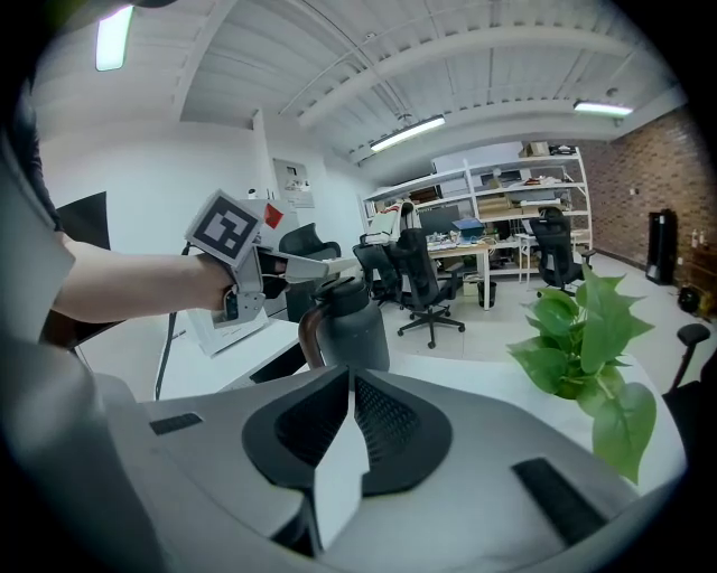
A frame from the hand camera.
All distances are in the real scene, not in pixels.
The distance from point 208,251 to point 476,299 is 8.4 feet.
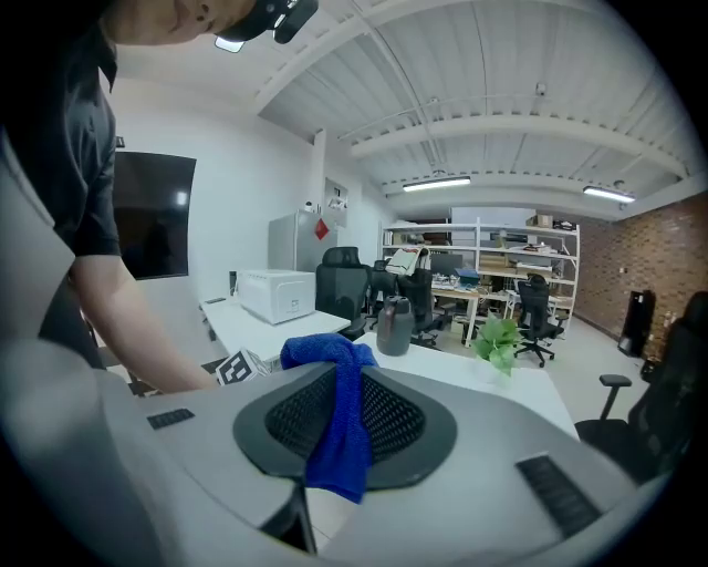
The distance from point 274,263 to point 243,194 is 2.5 feet.
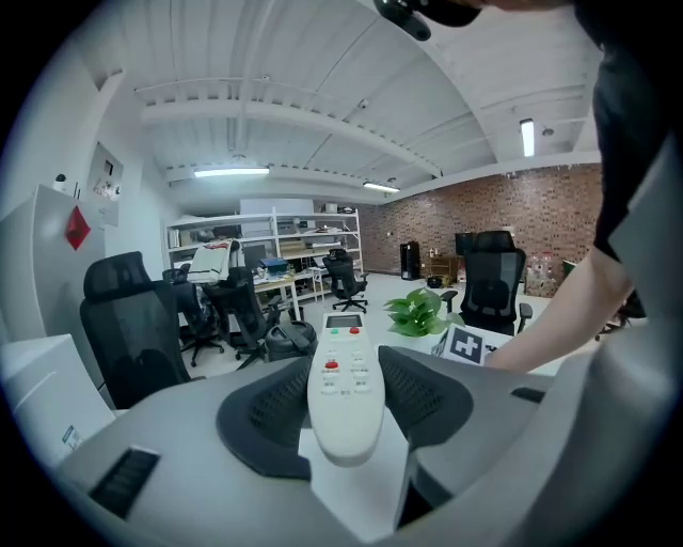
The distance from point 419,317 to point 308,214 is 10.4 feet.
